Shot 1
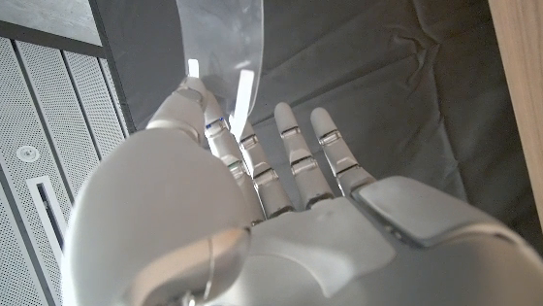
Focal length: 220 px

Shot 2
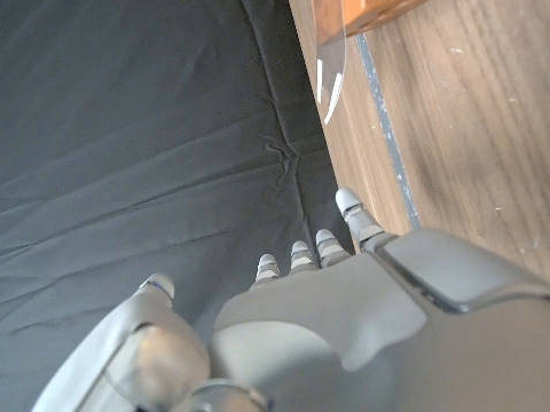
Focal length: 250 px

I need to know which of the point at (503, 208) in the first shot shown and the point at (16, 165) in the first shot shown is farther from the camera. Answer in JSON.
{"value": "point at (16, 165) in the first shot shown"}
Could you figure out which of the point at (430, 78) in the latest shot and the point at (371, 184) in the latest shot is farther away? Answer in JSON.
{"value": "point at (371, 184) in the latest shot"}
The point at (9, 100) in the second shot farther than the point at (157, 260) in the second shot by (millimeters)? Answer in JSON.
{"value_mm": 94}
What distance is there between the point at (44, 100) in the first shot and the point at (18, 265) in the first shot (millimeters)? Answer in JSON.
{"value_mm": 705}
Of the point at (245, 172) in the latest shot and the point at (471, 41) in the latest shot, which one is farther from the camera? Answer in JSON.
{"value": "point at (245, 172) in the latest shot"}
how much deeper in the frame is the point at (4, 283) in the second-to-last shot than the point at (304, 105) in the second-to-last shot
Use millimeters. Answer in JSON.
{"value_mm": 240}
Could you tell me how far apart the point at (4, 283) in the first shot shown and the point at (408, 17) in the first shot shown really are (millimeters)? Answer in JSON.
{"value_mm": 1451}
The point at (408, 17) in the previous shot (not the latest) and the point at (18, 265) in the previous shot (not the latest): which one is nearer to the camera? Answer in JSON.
{"value": "point at (408, 17) in the previous shot (not the latest)"}
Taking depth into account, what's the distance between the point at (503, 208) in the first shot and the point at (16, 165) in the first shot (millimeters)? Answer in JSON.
{"value_mm": 1565}
